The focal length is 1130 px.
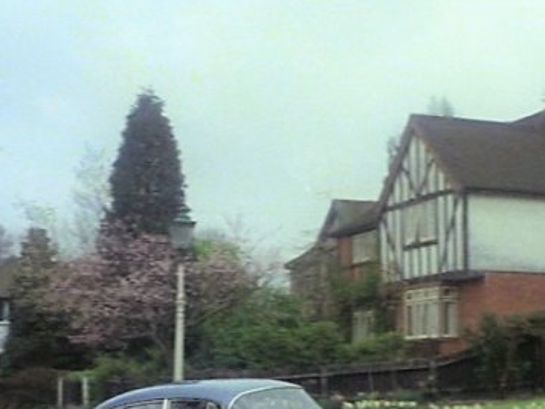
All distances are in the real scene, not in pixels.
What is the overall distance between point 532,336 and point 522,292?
18 centimetres

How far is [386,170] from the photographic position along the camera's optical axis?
4918 millimetres

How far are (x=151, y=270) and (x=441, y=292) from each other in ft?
5.69

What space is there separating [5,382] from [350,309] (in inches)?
104

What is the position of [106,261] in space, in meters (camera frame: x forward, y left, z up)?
(5.91, 0.87, -0.30)

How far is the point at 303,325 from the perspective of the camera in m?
5.57

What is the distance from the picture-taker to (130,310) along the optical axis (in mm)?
5883

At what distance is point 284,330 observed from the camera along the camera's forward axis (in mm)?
5669

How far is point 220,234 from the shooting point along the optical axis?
18.5 feet

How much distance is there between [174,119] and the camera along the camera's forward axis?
546cm

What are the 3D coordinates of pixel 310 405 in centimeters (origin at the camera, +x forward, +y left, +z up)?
(682, -23, -122)

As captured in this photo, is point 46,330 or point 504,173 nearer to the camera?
point 504,173

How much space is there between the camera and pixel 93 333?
6054 mm

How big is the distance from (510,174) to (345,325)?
1321mm

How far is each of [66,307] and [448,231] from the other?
7.52ft

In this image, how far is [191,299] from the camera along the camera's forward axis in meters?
5.87

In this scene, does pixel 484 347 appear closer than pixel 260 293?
Yes

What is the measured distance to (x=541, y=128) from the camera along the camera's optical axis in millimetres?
4110

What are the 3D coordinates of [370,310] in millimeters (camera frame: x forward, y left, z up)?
(5131, -445, -483)

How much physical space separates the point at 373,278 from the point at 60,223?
176 centimetres

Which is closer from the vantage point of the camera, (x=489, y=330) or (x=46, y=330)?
(x=489, y=330)
